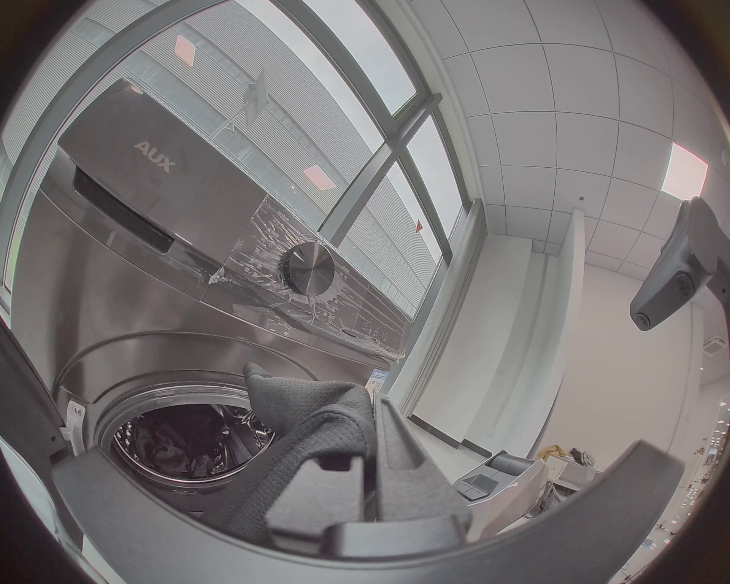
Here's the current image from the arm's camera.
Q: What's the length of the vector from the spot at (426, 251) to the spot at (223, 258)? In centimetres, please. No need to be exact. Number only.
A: 198
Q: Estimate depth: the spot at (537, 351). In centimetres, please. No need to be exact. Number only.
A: 185
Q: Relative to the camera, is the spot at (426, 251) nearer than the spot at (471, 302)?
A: Yes.
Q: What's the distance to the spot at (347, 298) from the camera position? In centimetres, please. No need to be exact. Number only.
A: 27
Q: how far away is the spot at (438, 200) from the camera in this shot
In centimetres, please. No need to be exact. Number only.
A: 187
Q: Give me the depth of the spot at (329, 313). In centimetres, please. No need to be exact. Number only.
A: 24
